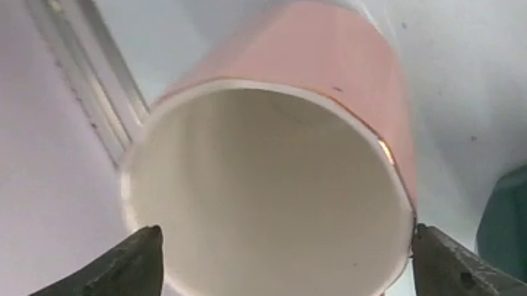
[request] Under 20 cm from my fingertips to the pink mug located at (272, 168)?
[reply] yep
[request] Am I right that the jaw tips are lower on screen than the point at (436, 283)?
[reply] nope
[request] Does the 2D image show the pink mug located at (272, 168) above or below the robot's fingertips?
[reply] above
